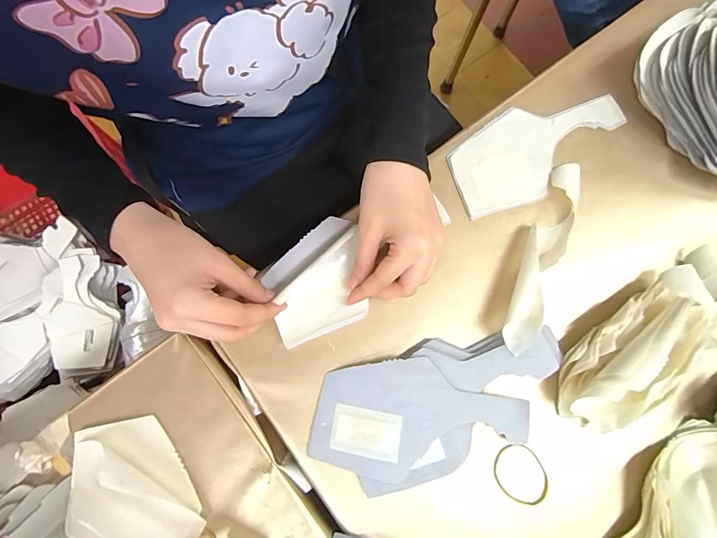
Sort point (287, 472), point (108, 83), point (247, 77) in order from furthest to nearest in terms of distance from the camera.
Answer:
point (287, 472), point (247, 77), point (108, 83)

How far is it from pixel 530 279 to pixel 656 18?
1.044 feet

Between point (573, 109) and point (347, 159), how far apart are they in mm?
244

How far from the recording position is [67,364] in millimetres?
581

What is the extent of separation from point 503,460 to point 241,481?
215 millimetres

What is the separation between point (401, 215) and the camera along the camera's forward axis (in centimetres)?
28.6

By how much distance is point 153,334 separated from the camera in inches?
22.81

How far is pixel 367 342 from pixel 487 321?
0.108 meters

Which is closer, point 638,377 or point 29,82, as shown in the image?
point 29,82

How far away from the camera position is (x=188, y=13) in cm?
23.2

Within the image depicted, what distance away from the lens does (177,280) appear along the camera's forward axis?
269mm

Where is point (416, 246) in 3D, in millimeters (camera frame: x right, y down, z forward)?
(43, -17, 282)

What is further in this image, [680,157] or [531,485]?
[680,157]

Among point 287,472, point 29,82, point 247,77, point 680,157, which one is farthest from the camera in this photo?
point 680,157

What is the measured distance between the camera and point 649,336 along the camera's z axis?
28.6 cm

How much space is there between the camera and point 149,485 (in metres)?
0.287

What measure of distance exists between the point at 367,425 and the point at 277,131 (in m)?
0.294

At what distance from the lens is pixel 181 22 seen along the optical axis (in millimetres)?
233

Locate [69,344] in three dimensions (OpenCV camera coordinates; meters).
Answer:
(-0.453, 0.118, 0.594)

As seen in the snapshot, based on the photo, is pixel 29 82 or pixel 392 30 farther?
pixel 392 30

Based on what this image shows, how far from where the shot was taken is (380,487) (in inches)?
11.69

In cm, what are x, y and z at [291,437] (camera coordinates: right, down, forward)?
(-5.6, 14.2, 32.0)

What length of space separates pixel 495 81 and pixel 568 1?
20.03 inches
